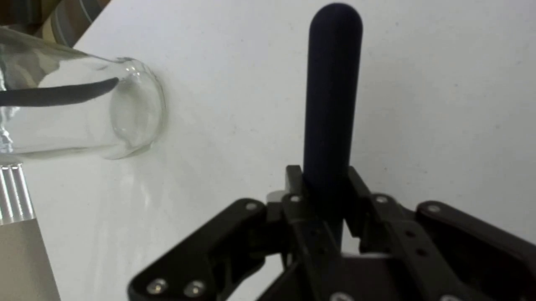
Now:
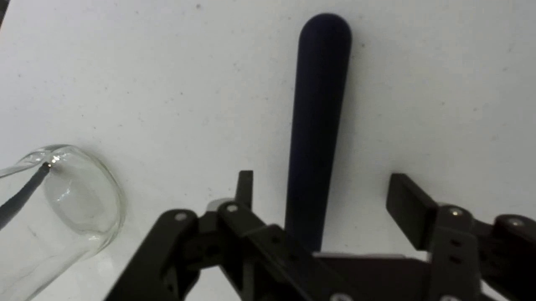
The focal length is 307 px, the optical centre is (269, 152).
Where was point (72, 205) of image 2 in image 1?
[125, 115]
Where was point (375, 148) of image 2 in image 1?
[386, 117]
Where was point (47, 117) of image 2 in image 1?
[137, 41]
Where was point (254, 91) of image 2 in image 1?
[299, 48]
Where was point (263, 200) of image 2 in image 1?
[276, 147]
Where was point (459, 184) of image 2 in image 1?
[457, 168]
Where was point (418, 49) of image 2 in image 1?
[446, 34]
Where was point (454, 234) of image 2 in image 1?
on the gripper
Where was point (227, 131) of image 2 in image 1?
[266, 78]
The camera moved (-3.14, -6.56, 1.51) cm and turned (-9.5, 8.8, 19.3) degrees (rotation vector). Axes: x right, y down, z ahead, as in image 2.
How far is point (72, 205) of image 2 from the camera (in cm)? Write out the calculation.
In image 1: (125, 115)
Lens distortion: small
Corrected for the turn = (125, 115) rotated by (9.5, -8.8, -19.3) degrees = (45, 122)
Parallax in y = 122 - 205 = -83 px
Pixels from centre = 122 - 152 = -30 px
Depth = (focal length · move down - pixels from centre · move ahead) / parallax = (307 · (-6.56) - (-30) · 1.51) / (-83) = (-2013.92 - (-45.3)) / (-83) = -1968.62 / (-83) = 23.7 cm
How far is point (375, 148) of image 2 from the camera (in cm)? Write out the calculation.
In image 1: (386, 117)
Lens distortion: small
Corrected for the turn = (386, 117) rotated by (9.5, -8.8, -19.3) degrees = (313, 38)
Parallax in y = 38 - 148 = -110 px
Pixels from centre = 38 - 152 = -114 px
Depth = (focal length · move down - pixels from centre · move ahead) / parallax = (307 · (-6.56) - (-114) · 1.51) / (-110) = (-2013.92 - (-172.14)) / (-110) = -1841.78 / (-110) = 16.7 cm
